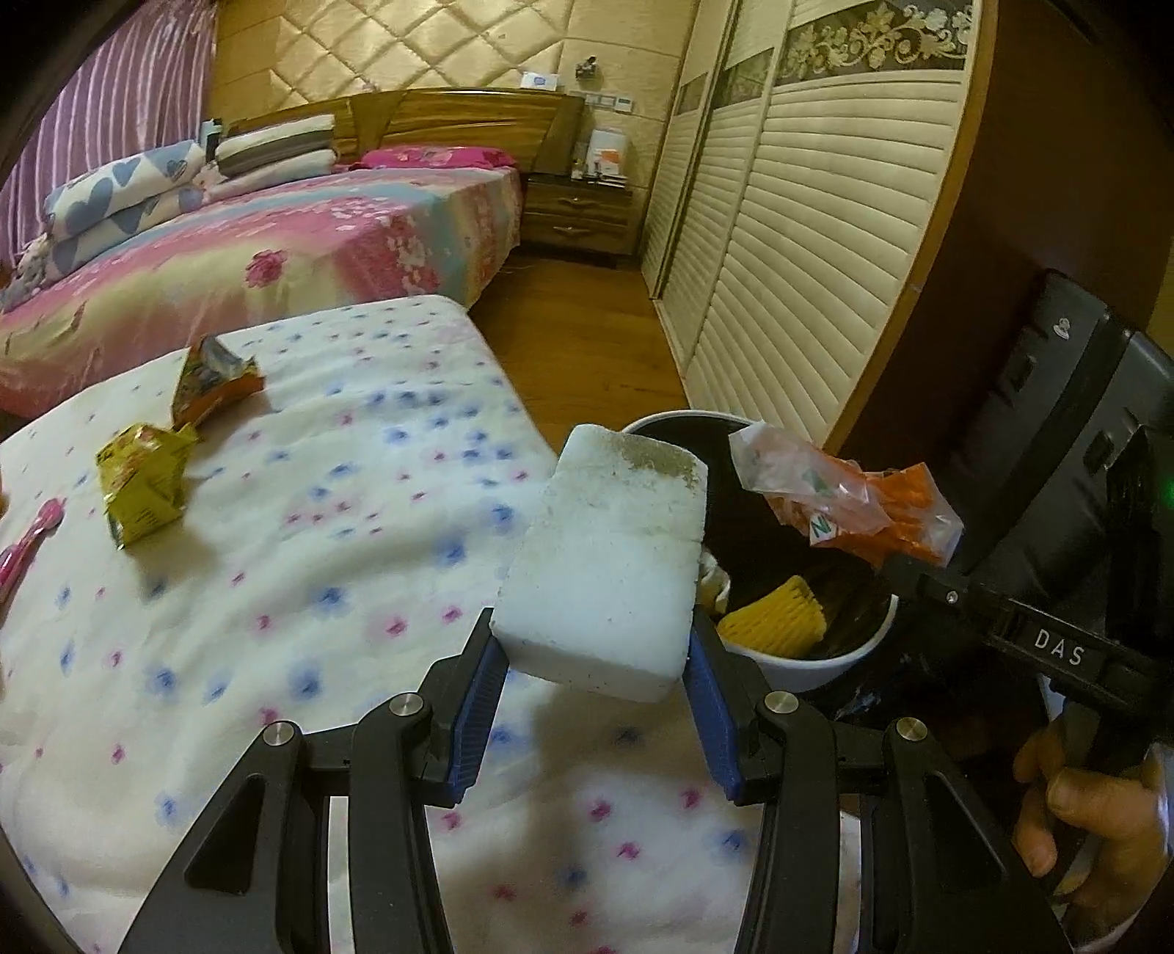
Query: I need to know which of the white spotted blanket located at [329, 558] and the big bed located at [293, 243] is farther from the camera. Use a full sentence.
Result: Between the white spotted blanket and the big bed, the object deeper in the scene is the big bed.
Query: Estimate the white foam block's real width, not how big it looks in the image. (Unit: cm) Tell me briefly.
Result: In reality, the white foam block is 4.7cm wide.
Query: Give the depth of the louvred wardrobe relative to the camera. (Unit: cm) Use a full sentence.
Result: The camera sees the louvred wardrobe at a depth of 67.9cm.
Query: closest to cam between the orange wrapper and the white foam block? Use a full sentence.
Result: Between the orange wrapper and the white foam block, the one closer to the camera is the white foam block.
